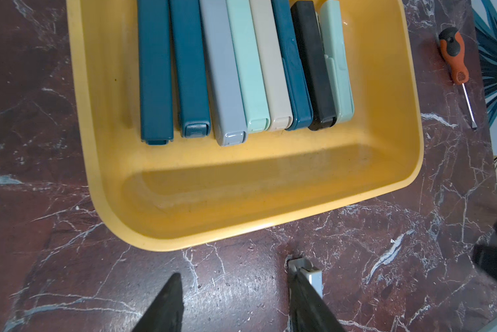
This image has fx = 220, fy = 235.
> fingertips to the yellow tray at (187,193), forward component along the gripper's pointing direction only in cm?
12.3cm
> How far do I need to slide sideways to line up with the yellow tray at (187,193) in cm?
4.9cm to the left
